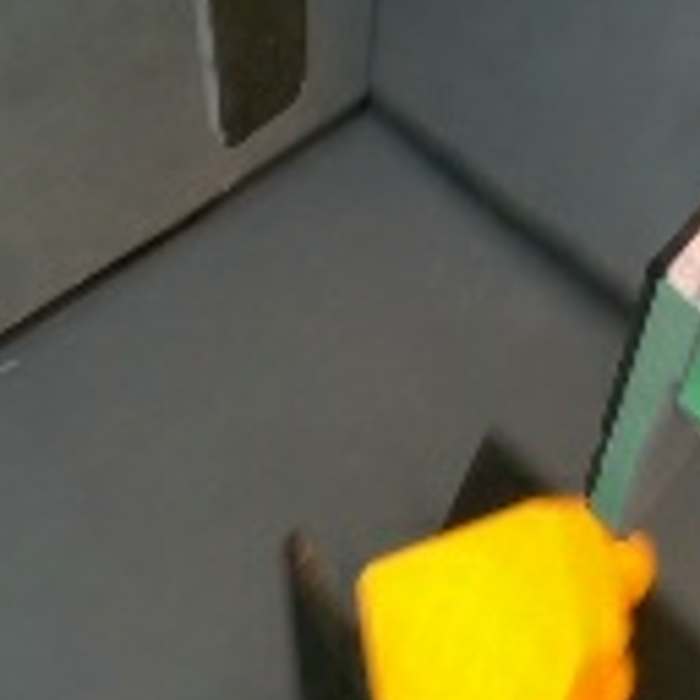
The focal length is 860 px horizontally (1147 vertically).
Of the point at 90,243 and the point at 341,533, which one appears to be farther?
the point at 90,243

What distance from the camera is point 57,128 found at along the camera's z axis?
0.437m

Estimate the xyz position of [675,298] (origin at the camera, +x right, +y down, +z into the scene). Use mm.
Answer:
(40, -5, 105)

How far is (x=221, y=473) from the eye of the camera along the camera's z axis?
1.243 feet

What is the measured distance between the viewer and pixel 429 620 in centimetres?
23.6

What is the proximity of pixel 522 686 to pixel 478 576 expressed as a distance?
0.080 ft

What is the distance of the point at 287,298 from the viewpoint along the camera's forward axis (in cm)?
44.1

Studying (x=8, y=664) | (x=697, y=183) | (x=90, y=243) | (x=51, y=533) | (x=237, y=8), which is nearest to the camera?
(x=237, y=8)

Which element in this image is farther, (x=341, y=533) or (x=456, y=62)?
(x=456, y=62)

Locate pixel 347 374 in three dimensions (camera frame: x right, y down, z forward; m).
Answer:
(-0.001, 0.009, 0.412)

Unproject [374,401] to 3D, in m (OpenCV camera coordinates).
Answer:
(0.012, 0.019, 0.402)

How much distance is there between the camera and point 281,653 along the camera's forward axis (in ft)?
1.080

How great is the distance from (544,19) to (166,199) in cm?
21.5

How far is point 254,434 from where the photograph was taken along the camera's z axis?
391mm

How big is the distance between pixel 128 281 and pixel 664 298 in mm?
376

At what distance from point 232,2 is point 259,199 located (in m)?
0.340

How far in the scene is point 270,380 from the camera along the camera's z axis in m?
0.410

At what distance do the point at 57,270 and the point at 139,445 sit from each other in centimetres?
9.2

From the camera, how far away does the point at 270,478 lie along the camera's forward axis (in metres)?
0.377

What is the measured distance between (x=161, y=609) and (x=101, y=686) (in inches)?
1.27

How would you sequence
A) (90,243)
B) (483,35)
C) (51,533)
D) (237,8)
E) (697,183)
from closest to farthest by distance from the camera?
(237,8), (51,533), (697,183), (90,243), (483,35)

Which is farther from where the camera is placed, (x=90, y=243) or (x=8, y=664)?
(x=90, y=243)

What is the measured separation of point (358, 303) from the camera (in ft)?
1.442
